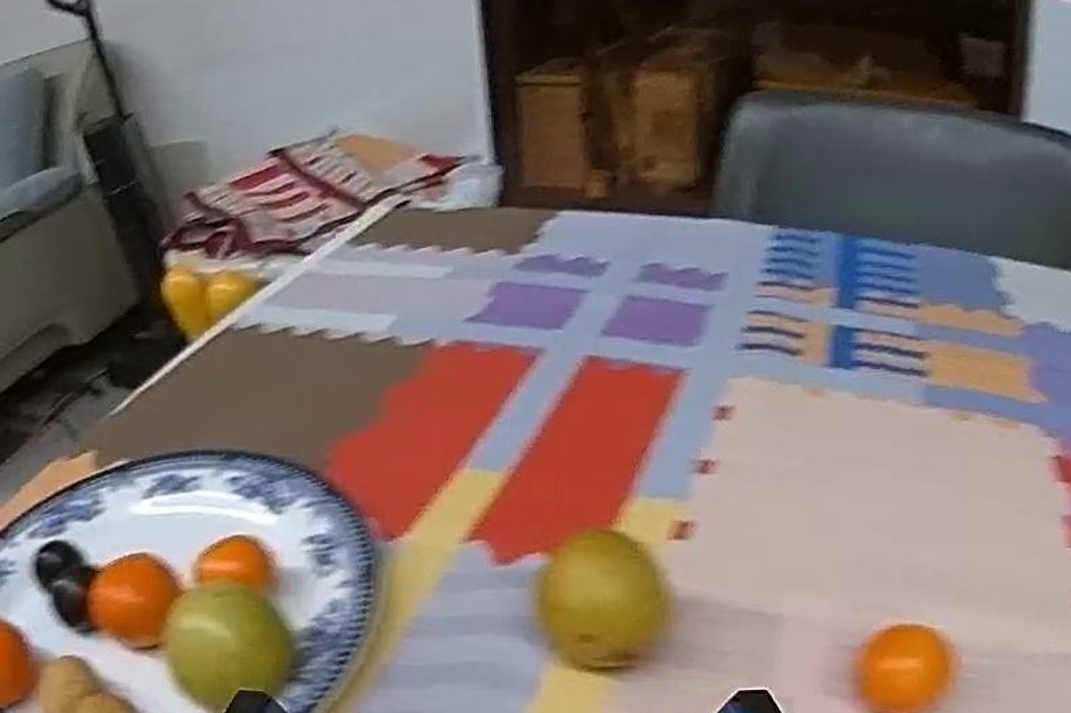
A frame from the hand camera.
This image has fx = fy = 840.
Hey, how wide's the yellow fruit at x=598, y=596 in cm? Use a full sentence.
Answer: For the yellow fruit at x=598, y=596, the width is 4.5 cm.
Is the orange at x=901, y=670 farther from the camera than the whole plate, or is it the other way around? Use a full sentence.
Answer: Comparing the orange at x=901, y=670 with the whole plate, the object at greater depth is the whole plate.
Work out how far the yellow fruit at x=598, y=596 is from the camera's viewpoint. (in cm) Use a full sentence.
Answer: From the viewpoint of this photo, the yellow fruit at x=598, y=596 is 27.9 cm away.
